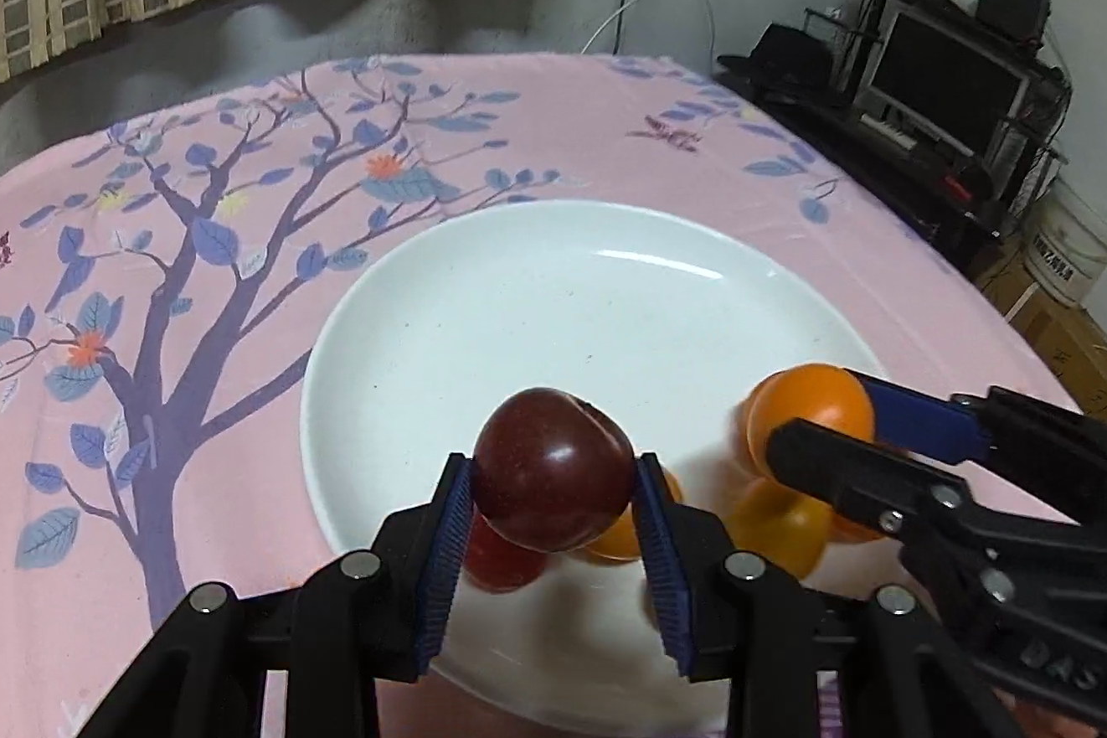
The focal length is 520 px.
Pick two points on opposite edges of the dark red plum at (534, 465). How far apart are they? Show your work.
Real span ≈ 3.7 cm
Opposite edges: (478, 435), (622, 512)
Apparent span = √((622 − 478)² + (512 − 435)²) = 163 px
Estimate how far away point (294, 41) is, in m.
0.728
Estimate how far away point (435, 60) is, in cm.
48.9
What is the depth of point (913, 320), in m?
0.292
